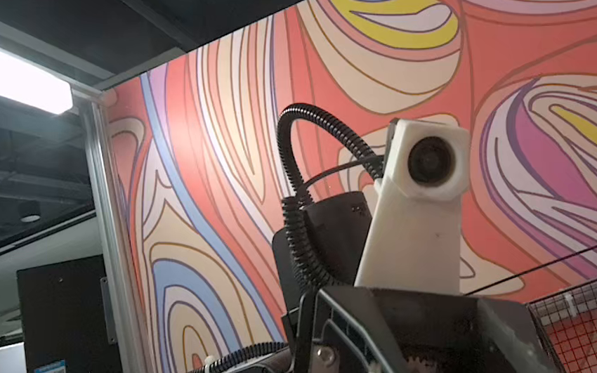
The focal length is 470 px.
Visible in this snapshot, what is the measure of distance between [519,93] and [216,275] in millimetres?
550

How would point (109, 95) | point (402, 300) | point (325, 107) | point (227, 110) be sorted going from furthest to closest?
point (109, 95)
point (227, 110)
point (325, 107)
point (402, 300)

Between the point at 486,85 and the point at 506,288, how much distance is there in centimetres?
28.8

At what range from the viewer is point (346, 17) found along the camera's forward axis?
78.4 centimetres

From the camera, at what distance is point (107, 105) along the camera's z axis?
0.911 m

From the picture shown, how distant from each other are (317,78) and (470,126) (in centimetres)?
26.5

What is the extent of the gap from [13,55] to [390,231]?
0.692 meters

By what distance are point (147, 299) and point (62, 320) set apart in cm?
17.1

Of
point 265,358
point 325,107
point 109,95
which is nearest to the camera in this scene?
point 265,358

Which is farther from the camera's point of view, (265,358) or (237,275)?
(237,275)

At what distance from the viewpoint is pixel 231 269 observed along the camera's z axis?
2.618 feet

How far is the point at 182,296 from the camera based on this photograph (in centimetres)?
82.0

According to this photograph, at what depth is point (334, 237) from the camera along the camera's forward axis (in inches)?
11.42

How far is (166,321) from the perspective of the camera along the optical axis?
82.3 cm

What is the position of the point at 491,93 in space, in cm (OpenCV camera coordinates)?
(30.1, -13.5, 69.0)

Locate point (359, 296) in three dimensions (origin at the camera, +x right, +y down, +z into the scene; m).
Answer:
(0.026, 0.041, 0.195)

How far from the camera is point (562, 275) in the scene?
2.066 ft

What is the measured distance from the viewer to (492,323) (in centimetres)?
19.5

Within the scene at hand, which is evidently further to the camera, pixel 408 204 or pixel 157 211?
pixel 157 211

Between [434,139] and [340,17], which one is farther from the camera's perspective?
[340,17]

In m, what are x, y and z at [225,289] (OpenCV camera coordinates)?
(-0.110, 0.150, 0.797)

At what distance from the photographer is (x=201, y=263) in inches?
32.12

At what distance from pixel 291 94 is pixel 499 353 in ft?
2.129
